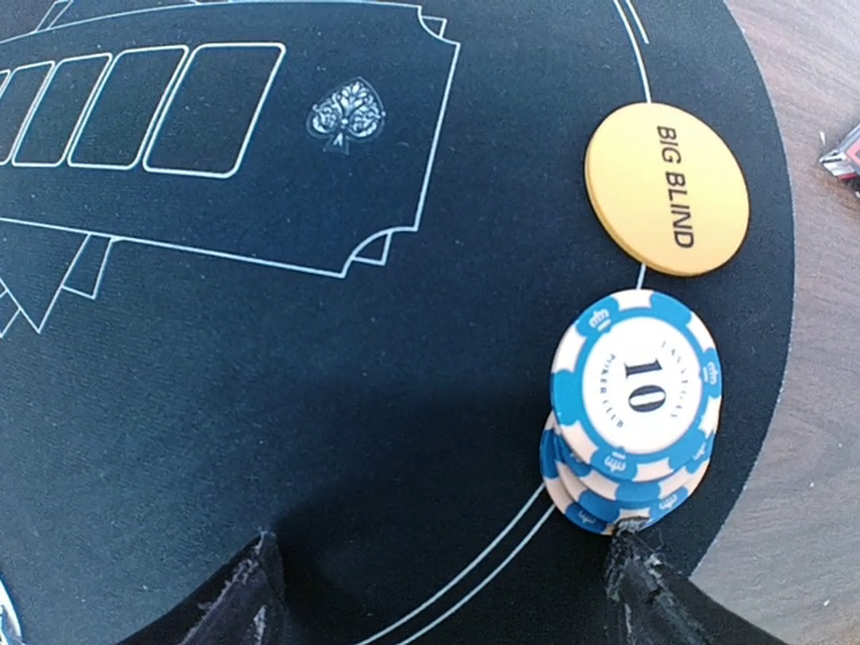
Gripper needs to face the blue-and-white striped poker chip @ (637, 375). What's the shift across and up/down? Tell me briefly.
3.8 cm right and 4.3 cm up, roughly.

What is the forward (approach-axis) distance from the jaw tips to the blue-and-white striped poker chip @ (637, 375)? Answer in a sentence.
It's 1.1 cm.

